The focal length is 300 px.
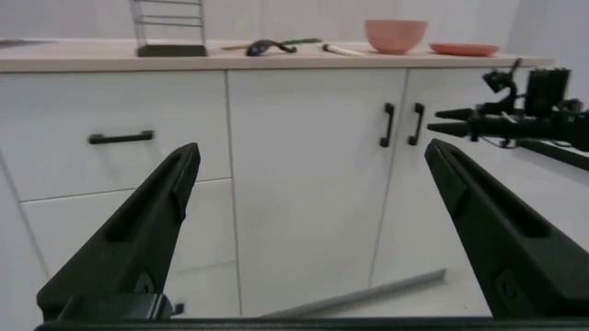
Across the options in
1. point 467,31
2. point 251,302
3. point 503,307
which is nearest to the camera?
point 503,307

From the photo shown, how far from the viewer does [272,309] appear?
0.835 meters

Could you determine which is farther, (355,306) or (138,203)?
(355,306)

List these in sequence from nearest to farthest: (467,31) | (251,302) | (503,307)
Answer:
(503,307), (251,302), (467,31)

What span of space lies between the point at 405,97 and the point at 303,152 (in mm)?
271

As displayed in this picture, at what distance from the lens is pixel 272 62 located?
559mm

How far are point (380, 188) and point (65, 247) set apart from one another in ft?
2.318

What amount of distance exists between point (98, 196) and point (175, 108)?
22.2 centimetres

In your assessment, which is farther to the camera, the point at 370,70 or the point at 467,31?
the point at 467,31

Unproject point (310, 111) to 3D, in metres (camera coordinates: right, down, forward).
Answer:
(0.038, -0.116, 0.635)

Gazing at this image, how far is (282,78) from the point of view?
1.924 feet

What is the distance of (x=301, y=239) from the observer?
76.7cm

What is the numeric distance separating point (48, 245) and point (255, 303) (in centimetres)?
48.5

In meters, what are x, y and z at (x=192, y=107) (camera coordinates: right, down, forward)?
(-0.183, -0.110, 0.557)

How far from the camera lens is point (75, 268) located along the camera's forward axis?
2.84 inches

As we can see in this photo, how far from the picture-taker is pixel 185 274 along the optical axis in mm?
696

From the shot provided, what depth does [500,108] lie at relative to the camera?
57.8cm

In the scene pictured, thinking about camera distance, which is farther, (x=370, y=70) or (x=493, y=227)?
(x=370, y=70)

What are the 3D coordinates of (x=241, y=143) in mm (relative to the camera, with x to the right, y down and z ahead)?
(-103, -47, 614)

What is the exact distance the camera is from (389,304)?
0.979 metres

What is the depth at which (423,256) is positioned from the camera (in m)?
0.959

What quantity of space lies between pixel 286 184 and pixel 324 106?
0.192m

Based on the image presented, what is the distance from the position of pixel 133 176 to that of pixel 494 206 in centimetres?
60.3
